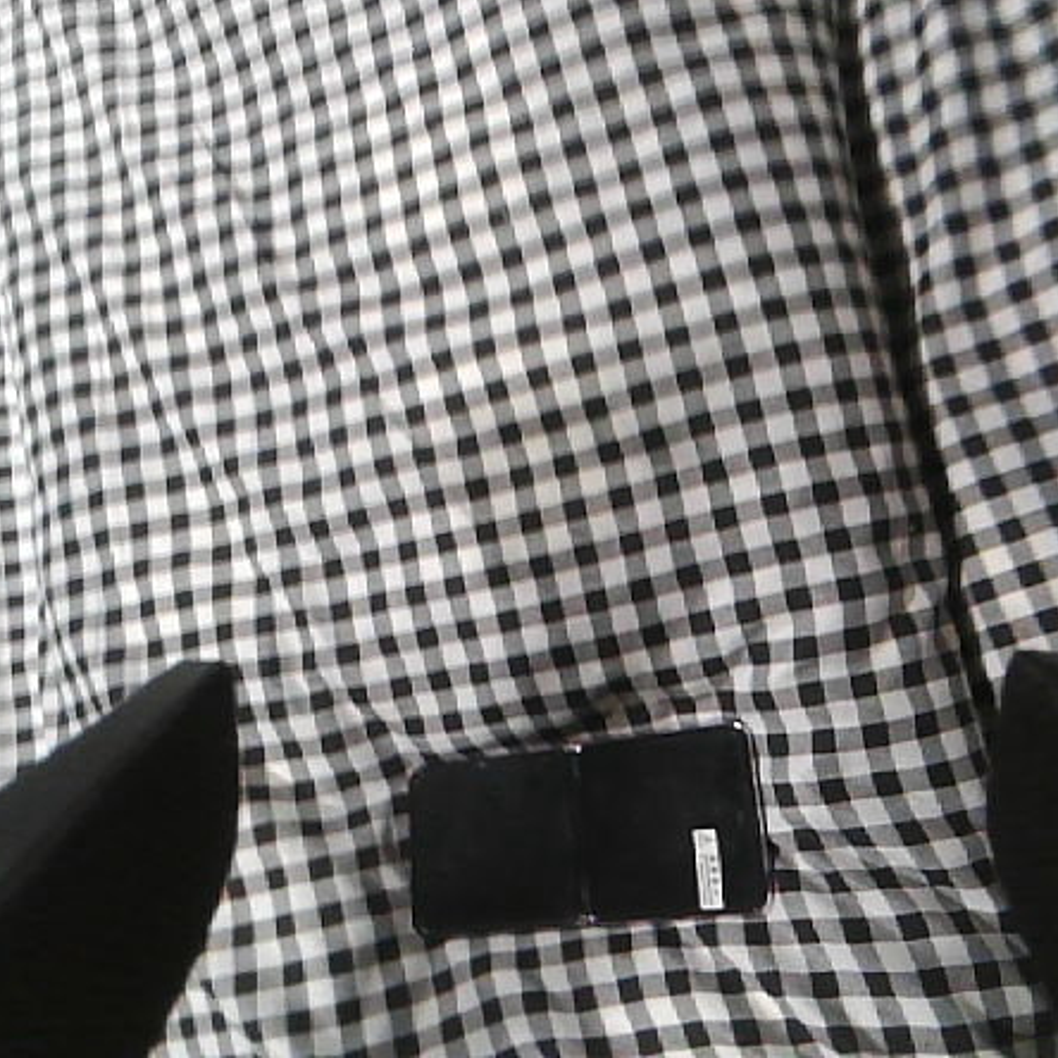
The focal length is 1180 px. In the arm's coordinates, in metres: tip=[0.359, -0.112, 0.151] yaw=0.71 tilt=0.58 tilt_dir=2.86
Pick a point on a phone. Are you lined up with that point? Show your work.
Phone: pixel (589, 835)
Going straight down, the gripper lands at: (920, 628)
Offset right in the image ≈ -0.144 m
Offset up in the image ≈ -0.096 m
Image right, in the arm's axes = (cos(yaw), sin(yaw)) = (cos(0.71), sin(0.71)) = (0.758, 0.652)
Image up, in the arm's axes = (-sin(yaw), cos(yaw)) = (-0.652, 0.758)
Move = offset right × image right + offset up × image up = -0.144 × (0.758, 0.652) + (-0.096) × (-0.652, 0.758) = (-0.047, -0.167) m
Goal = tip + move = (0.359, -0.112) + (-0.047, -0.167) = (0.312, -0.279) m
Length of the move = √((-0.047)² + (-0.167)²) = 0.173 m
Lined up (within 0.02 m)? 0.173 ≥ 0.02, so no
